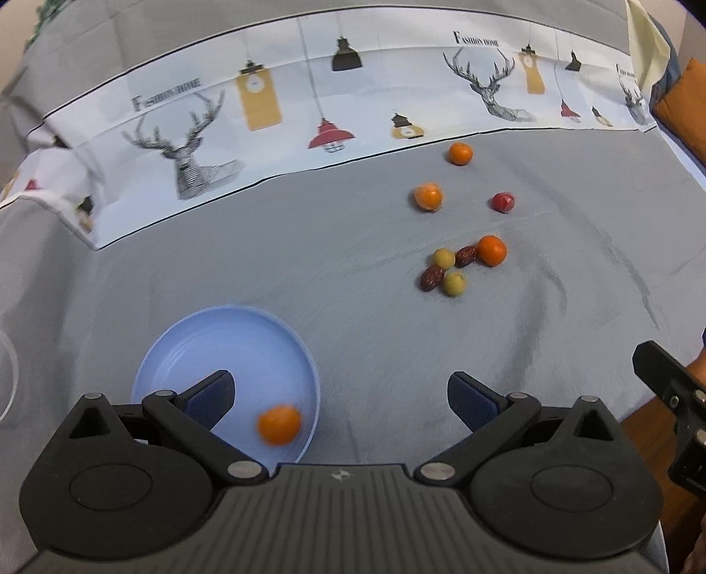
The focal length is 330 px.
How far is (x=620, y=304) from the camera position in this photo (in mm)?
316

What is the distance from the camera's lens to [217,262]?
40.0 cm

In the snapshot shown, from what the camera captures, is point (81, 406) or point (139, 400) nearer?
point (81, 406)

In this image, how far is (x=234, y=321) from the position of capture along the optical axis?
334 mm

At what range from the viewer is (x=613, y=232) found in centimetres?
37.9

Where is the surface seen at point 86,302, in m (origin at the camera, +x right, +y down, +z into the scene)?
(-0.378, 0.011, 0.374)

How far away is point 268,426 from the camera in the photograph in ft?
0.865

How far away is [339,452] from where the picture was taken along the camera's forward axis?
0.269 meters

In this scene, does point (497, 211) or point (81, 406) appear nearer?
point (81, 406)

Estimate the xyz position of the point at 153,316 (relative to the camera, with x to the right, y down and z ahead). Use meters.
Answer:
(-0.238, 0.027, 0.363)

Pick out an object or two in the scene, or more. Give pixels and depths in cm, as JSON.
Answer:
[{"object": "plate", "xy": [185, 340], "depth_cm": 32.7}, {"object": "orange", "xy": [279, 424], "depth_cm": 26.3}]

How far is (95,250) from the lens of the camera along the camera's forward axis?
43.1 centimetres

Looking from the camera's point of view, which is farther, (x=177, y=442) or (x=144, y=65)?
(x=144, y=65)

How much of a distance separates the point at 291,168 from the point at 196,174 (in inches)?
6.50

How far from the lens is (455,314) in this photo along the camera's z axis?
0.339 metres

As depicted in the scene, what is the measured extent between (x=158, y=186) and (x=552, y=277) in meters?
0.618

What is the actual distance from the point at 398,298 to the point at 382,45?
47.2 centimetres

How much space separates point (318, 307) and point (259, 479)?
29.9 centimetres
